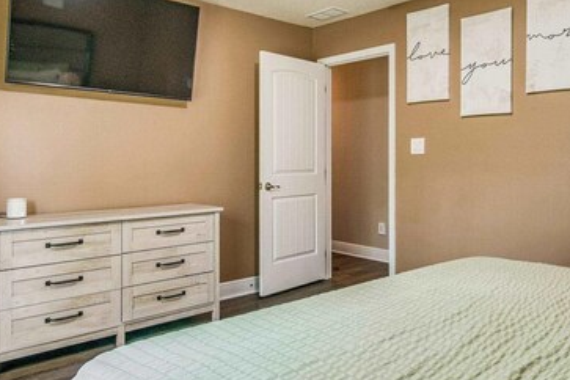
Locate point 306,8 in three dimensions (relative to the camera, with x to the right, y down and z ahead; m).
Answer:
(0.18, -1.47, 3.85)

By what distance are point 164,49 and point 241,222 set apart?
1494 millimetres

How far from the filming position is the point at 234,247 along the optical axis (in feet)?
13.3

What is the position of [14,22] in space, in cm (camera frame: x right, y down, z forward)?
(-153, -96, 287)

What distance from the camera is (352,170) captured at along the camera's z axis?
542 centimetres

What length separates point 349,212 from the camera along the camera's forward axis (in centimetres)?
549

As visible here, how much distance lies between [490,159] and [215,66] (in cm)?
219

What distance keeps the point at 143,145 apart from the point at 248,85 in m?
1.02

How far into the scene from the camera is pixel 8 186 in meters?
3.05

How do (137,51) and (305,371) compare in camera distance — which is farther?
(137,51)

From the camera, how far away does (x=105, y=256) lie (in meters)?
2.92

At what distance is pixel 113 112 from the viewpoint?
3.41m

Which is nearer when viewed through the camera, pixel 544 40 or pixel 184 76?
pixel 544 40

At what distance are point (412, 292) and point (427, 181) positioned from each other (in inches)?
83.8

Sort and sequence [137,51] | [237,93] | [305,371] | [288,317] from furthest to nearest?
[237,93], [137,51], [288,317], [305,371]

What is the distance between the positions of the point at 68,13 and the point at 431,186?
267 cm

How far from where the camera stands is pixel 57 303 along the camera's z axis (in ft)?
9.15

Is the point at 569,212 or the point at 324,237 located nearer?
the point at 569,212

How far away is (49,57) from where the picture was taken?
3.02 metres

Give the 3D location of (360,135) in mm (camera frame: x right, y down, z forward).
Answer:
(845, -606, 5329)

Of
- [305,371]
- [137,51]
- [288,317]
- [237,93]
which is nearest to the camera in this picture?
[305,371]

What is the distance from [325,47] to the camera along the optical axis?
4.36m

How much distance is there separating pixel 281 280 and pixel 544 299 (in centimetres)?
278
